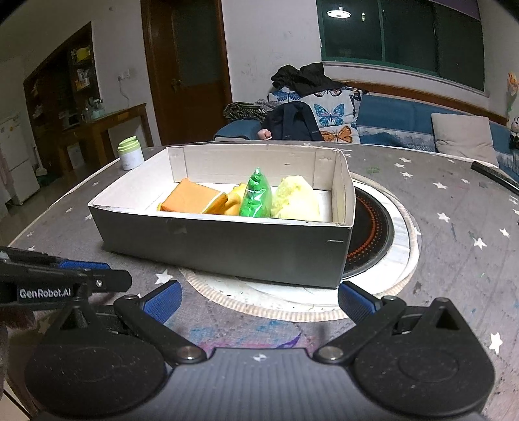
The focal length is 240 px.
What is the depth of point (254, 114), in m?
1.46
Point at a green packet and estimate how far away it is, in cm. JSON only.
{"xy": [256, 194], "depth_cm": 22.3}
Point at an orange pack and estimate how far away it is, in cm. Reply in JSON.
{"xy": [187, 198], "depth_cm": 22.6}
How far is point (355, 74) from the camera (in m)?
1.88
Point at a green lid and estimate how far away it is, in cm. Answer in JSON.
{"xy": [128, 144], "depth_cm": 52.0}
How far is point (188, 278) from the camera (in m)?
0.23
